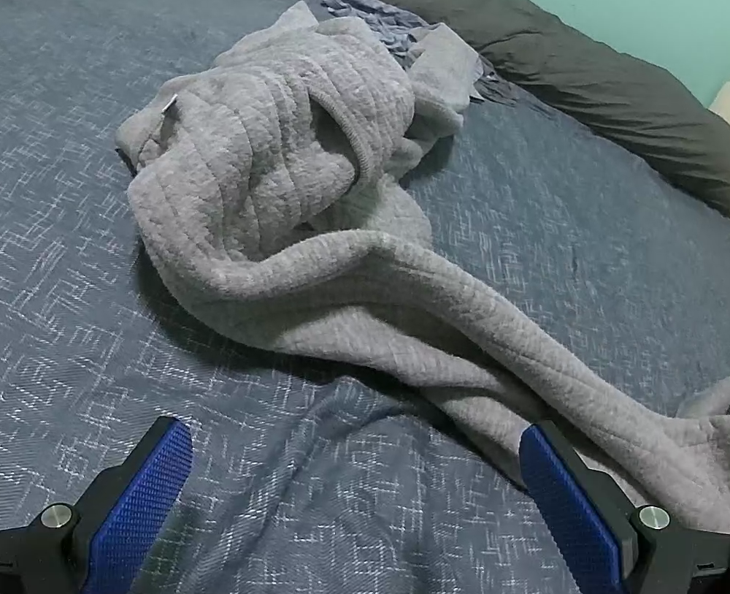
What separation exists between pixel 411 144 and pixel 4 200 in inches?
10.97

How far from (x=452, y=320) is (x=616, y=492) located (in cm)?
13.1

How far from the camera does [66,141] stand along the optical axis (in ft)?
0.779

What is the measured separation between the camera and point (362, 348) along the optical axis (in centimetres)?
21.0

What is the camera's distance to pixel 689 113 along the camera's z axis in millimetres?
839

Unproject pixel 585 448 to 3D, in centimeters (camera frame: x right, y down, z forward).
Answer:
(12.4, 8.5, 21.9)

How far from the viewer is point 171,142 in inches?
8.40

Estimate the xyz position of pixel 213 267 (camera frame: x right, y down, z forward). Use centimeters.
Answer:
(-6.0, -1.2, 16.9)

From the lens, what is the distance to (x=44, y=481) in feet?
0.417

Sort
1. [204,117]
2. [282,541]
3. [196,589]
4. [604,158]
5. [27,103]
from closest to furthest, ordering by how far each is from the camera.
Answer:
1. [196,589]
2. [282,541]
3. [204,117]
4. [27,103]
5. [604,158]

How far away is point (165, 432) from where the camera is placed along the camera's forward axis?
3.85 inches

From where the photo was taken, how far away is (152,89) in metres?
0.313

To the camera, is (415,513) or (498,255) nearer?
(415,513)

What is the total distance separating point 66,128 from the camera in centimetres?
24.4

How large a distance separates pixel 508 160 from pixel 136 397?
496 millimetres

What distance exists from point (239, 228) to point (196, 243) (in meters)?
0.029

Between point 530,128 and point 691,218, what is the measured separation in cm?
49.8

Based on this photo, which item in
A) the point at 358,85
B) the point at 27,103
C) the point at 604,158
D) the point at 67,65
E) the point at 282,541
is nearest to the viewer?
the point at 282,541

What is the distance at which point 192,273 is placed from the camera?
0.164 metres

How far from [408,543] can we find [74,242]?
0.728ft

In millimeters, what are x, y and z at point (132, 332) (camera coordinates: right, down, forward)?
(-109, 17, 189)

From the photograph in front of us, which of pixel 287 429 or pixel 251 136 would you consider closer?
pixel 251 136

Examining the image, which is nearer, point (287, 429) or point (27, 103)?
point (287, 429)
